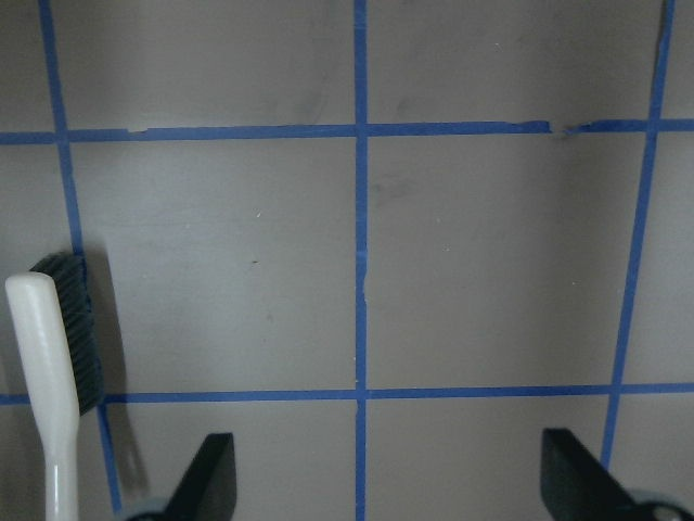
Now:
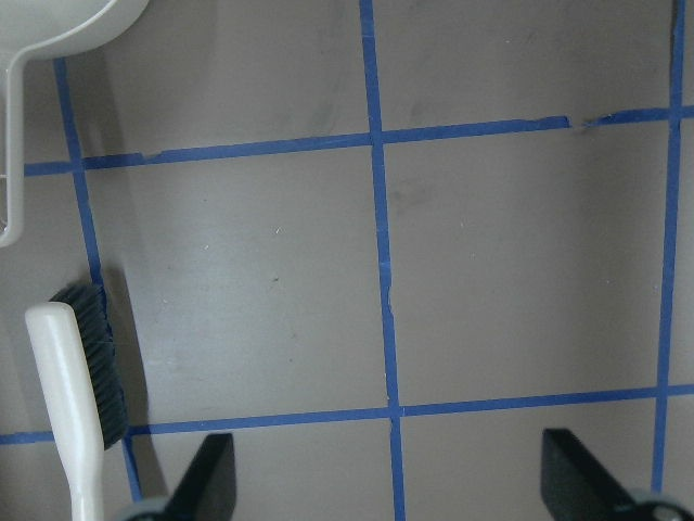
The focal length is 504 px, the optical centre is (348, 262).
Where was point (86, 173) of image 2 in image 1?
[71, 145]
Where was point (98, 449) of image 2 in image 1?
[73, 416]
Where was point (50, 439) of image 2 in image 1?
[25, 402]
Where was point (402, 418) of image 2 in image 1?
[368, 400]
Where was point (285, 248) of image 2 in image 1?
[266, 232]
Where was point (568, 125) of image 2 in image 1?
[549, 130]
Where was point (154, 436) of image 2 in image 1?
[129, 405]
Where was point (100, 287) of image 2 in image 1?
[81, 259]
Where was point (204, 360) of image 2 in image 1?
[181, 335]
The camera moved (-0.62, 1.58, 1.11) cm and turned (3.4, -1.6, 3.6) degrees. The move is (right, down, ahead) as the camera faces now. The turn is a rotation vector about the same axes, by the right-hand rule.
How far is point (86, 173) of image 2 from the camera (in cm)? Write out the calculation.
In image 1: (71, 145)
Lens distortion: small
Corrected for the turn = (71, 145) rotated by (-3.4, 1.6, -3.6) degrees = (86, 194)
Shift in y = 194 − 173 = 21 px
Pixels from centre = 194 − 262 = -68 px
Depth = (focal length × move down − pixels from centre × move ahead) / shift = (504 × 1.58 − (-68) × 1.11) / 21 = (796.32 − (-75.48)) / 21 = 871.8 / 21 = 41.5 cm
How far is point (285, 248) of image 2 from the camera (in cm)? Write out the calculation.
In image 1: (266, 232)
Lens distortion: small
Corrected for the turn = (266, 232) rotated by (-3.4, 1.6, -3.6) degrees = (280, 267)
Shift in y = 267 − 248 = 19 px
Pixels from centre = 267 − 262 = 5 px
Depth = (focal length × move down − pixels from centre × move ahead) / shift = (504 × 1.58 − 5 × 1.11) / 19 = (796.32 − 5.55) / 19 = 790.77 / 19 = 41.6 cm
